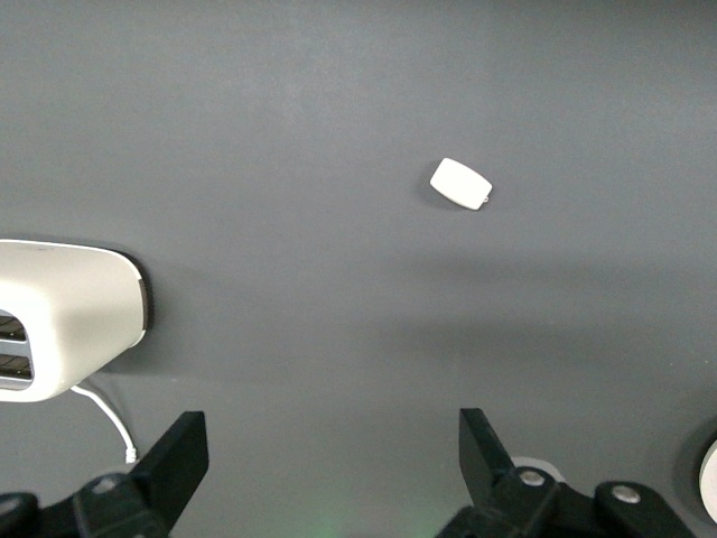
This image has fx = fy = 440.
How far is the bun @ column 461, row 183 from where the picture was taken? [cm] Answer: 47.3 cm
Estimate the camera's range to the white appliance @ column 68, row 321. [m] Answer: 0.426 m
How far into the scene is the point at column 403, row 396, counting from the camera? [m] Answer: 0.575 m
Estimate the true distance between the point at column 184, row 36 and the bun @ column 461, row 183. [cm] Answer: 34.6 cm
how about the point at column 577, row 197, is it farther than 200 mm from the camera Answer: yep
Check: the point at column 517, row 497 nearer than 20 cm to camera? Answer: yep
